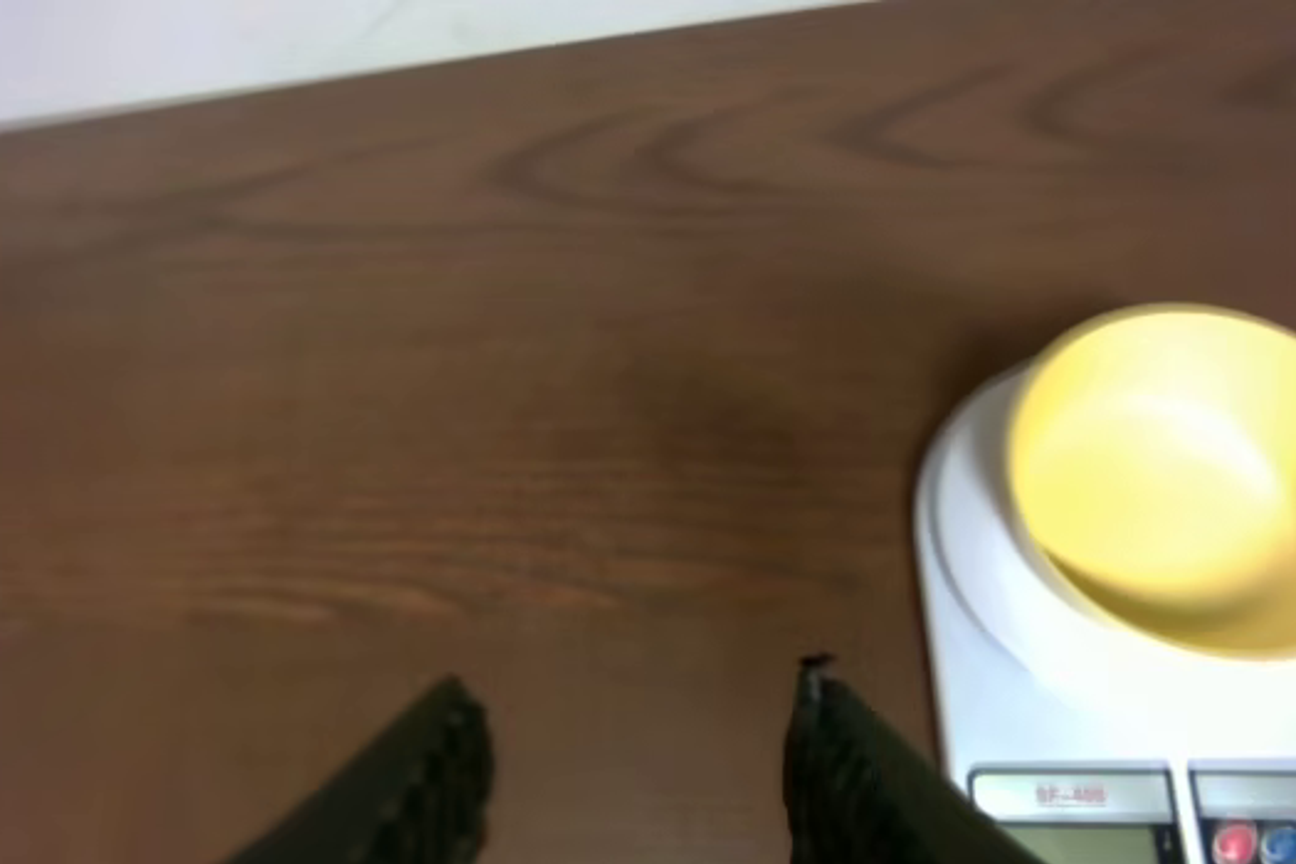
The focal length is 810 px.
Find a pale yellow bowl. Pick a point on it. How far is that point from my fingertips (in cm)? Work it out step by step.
Where the fingertips would meet: pixel (633, 728), depth: about 9.5 cm
Pale yellow bowl: pixel (1213, 467), depth: about 29.0 cm
Ahead = object depth - fingertip depth = 29.0 - 9.5 = 19.5 cm
Right of the fingertips: about 21.0 cm
Down from the fingertips: about -2.5 cm
Total distance = sqrt(ahead^2 + right^2 + down^2) = sqrt(19.5^2 + 21.0^2 + (-2.5)^2) = 28.8 cm
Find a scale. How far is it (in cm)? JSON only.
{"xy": [1181, 768], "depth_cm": 27.4}
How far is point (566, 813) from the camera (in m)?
0.32
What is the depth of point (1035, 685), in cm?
28.9
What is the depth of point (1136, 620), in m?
0.28
